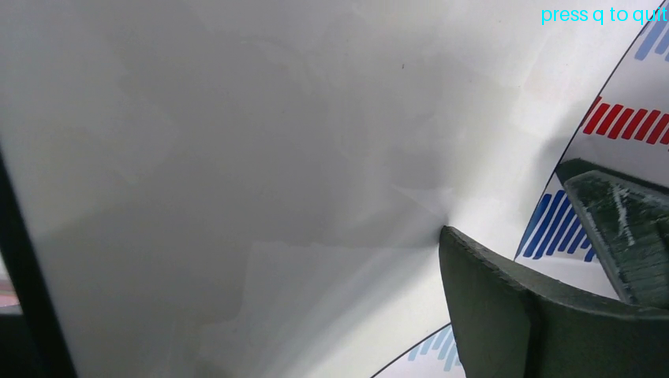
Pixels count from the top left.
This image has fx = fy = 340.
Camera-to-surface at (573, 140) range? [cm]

15.4

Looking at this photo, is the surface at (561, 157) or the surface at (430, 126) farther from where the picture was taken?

surface at (561, 157)

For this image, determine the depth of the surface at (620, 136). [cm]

15.2

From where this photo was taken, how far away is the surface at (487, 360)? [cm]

9.8

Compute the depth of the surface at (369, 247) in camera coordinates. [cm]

12.6

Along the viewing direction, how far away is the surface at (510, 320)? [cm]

8.4

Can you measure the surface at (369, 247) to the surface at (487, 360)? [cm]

5.1

